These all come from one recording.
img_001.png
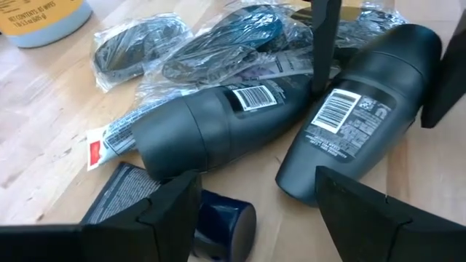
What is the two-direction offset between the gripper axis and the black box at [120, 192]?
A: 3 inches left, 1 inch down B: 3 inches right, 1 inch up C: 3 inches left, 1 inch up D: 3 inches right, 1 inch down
A
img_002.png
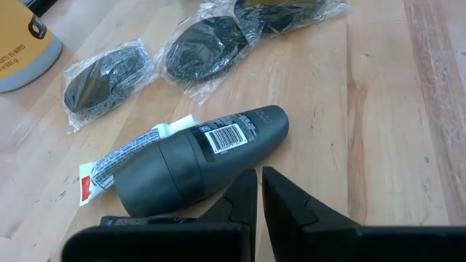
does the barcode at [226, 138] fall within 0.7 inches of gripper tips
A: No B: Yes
A
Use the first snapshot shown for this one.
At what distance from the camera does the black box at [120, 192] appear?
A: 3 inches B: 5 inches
B
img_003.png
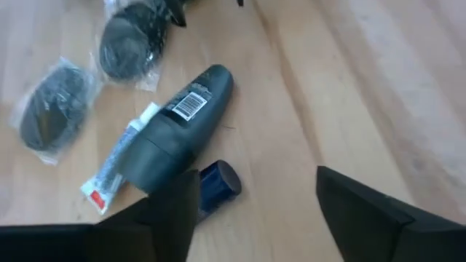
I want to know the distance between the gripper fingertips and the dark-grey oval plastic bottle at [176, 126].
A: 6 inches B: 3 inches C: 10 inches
B
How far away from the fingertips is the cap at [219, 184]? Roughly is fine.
2 inches
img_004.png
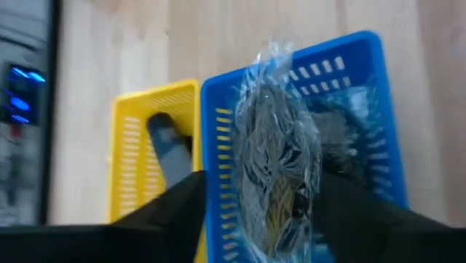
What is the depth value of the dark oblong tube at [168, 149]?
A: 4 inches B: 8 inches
B
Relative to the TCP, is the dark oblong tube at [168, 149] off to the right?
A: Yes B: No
B
